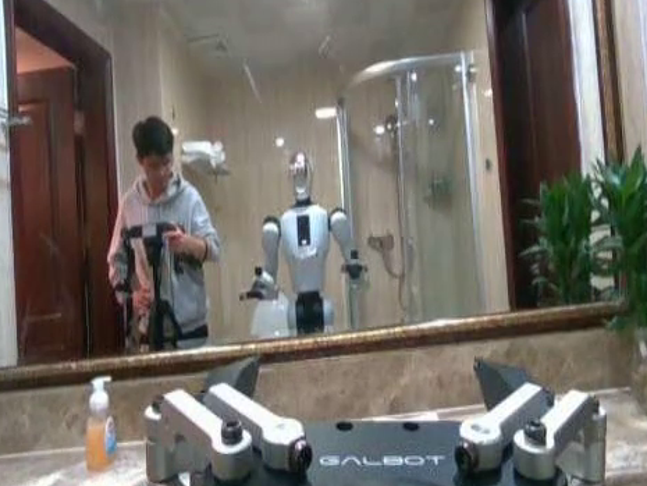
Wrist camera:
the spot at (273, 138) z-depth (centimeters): 272.9
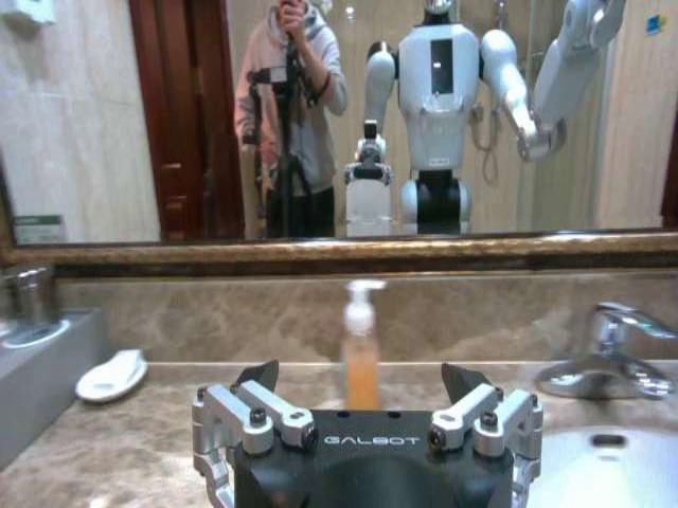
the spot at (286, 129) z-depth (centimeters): 115.1
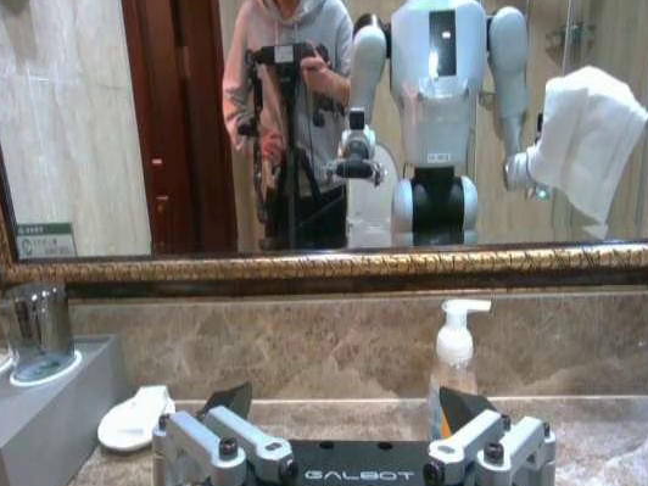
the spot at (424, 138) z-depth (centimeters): 86.6
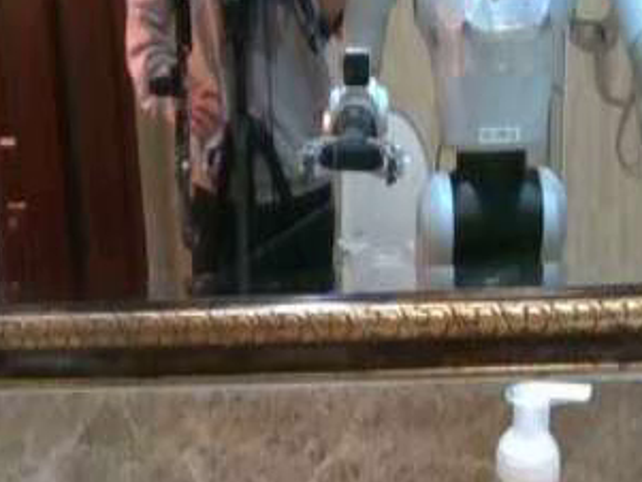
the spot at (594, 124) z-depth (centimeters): 196.3
